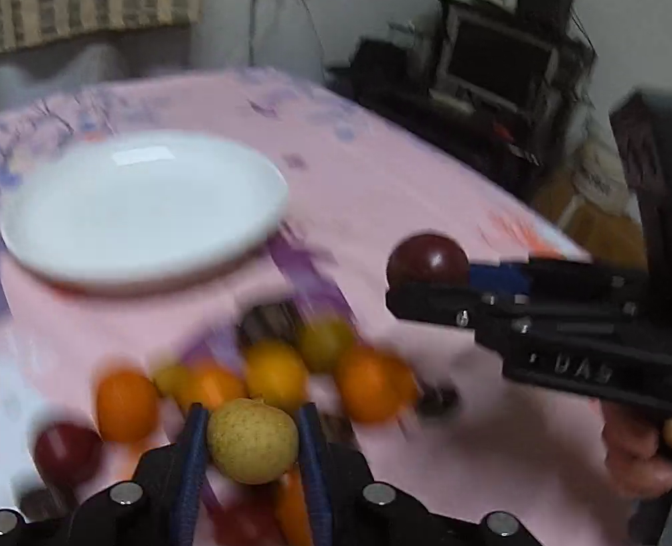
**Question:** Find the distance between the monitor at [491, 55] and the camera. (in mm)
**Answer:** 1322 mm.

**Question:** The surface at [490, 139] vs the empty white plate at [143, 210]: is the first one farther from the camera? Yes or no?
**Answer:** Yes.

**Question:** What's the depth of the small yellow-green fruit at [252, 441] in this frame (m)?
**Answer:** 0.104 m.

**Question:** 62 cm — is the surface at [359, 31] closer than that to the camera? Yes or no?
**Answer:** No.

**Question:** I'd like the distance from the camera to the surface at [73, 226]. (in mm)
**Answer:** 305 mm.

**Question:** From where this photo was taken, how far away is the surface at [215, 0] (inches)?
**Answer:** 39.5 in.

